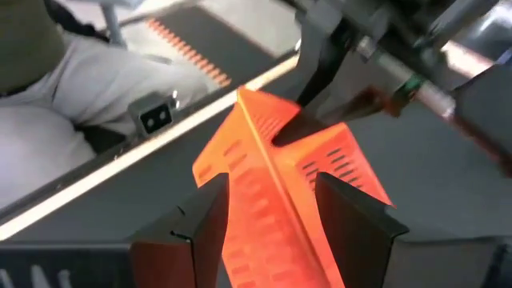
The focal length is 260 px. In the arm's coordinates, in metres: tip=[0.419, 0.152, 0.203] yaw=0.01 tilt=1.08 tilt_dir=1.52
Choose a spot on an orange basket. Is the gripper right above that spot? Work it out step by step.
Orange basket: at (278, 200)
Spot straight below the gripper: (280, 192)
Offset right in the picture ~ 0.000 m
Offset up in the picture ~ -0.003 m
Picture right, in the arm's axes = (cos(yaw), sin(yaw)) = (cos(0.01), sin(0.01)) = (1.000, 0.010)
Picture up, in the arm's axes = (-sin(yaw), cos(yaw)) = (-0.010, 1.000)
Move = offset right * picture right + offset up * picture up = 0.000 * (1.000, 0.010) + (-0.003) * (-0.010, 1.000) = (0.000, -0.003) m
Goal = tip + move = (0.419, 0.152) + (0.000, -0.003) = (0.419, 0.149) m
Distance to move = sqrt(0.000**2 + (-0.003)**2) = 0.003 m
Lined up (within 0.02 m)? 0.003 < 0.02, so yes
